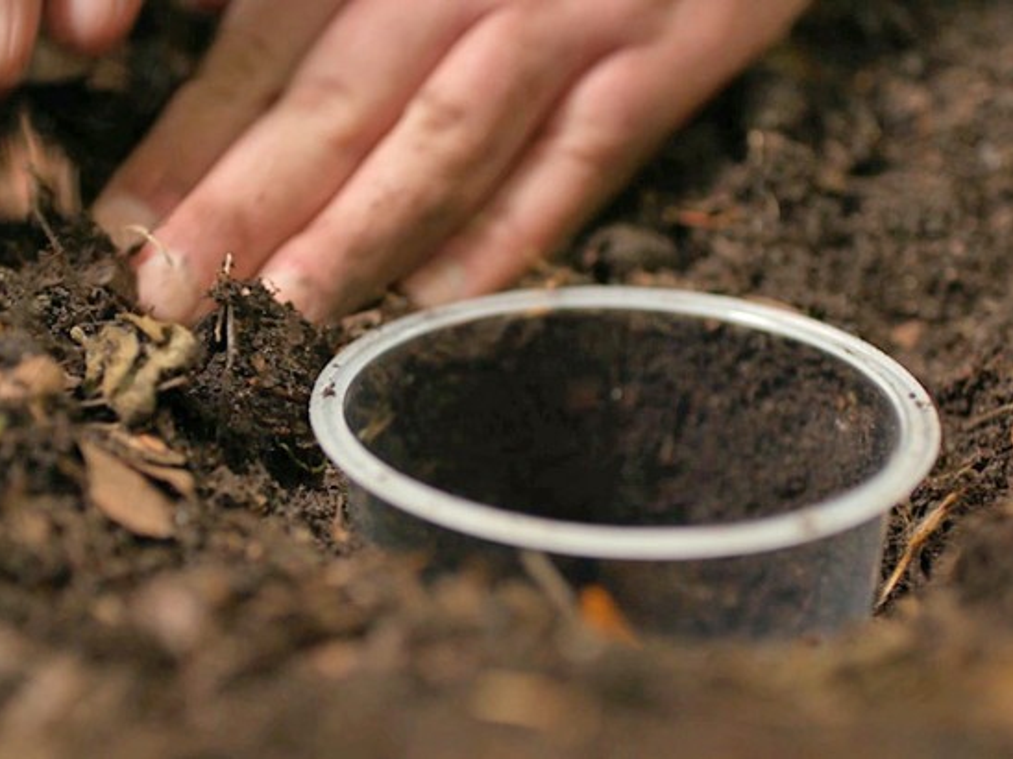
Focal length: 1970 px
Operator: the clear plastic cup at [638, 447] further from lens than the cup rim
(yes/no)
Robot: Yes
Operator: Need the closer of the small stick at [919, 542] and the surface at [646, 119] to the camera.
Robot: The small stick at [919, 542]
Operator: How far does the camera sit from the fallen leaf at [134, 362], in metres?
Robot: Around 0.302 m
Operator: Distance of the fallen leaf at [134, 362] relative to the surface at [646, 119], in metres?
Robot: Around 0.124 m
